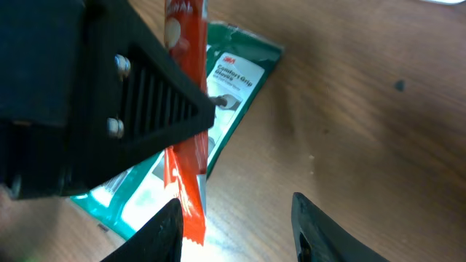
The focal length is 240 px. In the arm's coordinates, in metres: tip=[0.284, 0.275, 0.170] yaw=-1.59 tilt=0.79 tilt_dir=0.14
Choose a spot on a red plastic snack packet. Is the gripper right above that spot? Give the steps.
Red plastic snack packet: pixel (185, 36)
Spot straight below the gripper: (256, 215)
Error right in the picture ≈ -0.022 m
Error up in the picture ≈ 0.085 m
Picture right, in the arm's axes = (cos(yaw), sin(yaw)) = (cos(-1.59), sin(-1.59)) = (-0.019, -1.000)
Picture up, in the arm's axes = (-sin(yaw), cos(yaw)) = (1.000, -0.019)
Move = error right × picture right + error up × picture up = -0.022 × (-0.019, -1.000) + 0.085 × (1.000, -0.019) = (0.085, 0.020) m
Goal = tip + move = (0.284, 0.275) + (0.085, 0.020) = (0.369, 0.295) m
Length of the move = √(0.085² + 0.020²) = 0.087 m
Lined up (within 0.02 m)? 0.087 ≥ 0.02, so no
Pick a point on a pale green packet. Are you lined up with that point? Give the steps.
Pale green packet: pixel (124, 202)
Spot straight below the gripper: (256, 215)
Error right in the picture ≈ -0.150 m
Error up in the picture ≈ 0.013 m
Picture right, in the arm's axes = (cos(yaw), sin(yaw)) = (cos(-1.59), sin(-1.59)) = (-0.019, -1.000)
Picture up, in the arm's axes = (-sin(yaw), cos(yaw)) = (1.000, -0.019)
Move = error right × picture right + error up × picture up = -0.150 × (-0.019, -1.000) + 0.013 × (1.000, -0.019) = (0.016, 0.150) m
Goal = tip + move = (0.284, 0.275) + (0.016, 0.150) = (0.300, 0.425) m
Length of the move = √(0.016² + 0.150²) = 0.151 m
Lined up (within 0.02 m)? 0.151 ≥ 0.02, so no
